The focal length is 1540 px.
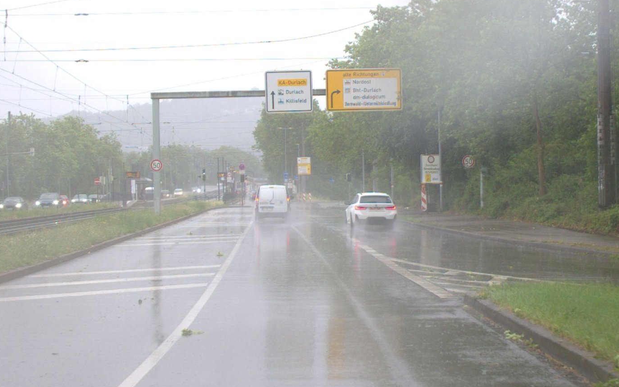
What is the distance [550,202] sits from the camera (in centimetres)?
5937

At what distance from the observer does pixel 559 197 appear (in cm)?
6065

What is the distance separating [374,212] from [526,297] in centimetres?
4056

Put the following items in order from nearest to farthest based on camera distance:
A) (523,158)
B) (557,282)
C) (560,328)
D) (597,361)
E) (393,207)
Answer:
1. (597,361)
2. (560,328)
3. (557,282)
4. (393,207)
5. (523,158)

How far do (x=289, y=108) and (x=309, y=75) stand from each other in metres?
1.88

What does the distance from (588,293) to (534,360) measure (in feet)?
20.3

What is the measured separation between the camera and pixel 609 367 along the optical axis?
12373mm

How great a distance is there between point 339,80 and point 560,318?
191ft

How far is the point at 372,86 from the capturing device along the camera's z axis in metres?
73.9

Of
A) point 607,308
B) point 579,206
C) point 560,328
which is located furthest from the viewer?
point 579,206

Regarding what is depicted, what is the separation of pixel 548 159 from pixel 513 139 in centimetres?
449

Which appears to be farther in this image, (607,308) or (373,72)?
(373,72)

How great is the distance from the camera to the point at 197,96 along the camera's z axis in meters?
74.0

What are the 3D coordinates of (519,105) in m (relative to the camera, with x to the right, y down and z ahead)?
(9.45, -3.95, 69.22)

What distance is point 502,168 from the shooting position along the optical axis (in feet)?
244

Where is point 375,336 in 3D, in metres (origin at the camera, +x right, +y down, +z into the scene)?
(3.15, 6.87, 74.05)

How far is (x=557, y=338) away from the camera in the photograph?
14.7 metres

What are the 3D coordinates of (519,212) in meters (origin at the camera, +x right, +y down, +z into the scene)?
(8.99, 0.81, 65.82)

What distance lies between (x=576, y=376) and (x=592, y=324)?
2796 mm

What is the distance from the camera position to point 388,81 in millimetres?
73947

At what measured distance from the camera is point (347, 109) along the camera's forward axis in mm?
74052

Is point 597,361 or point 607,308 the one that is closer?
point 597,361

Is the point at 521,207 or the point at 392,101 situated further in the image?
the point at 392,101
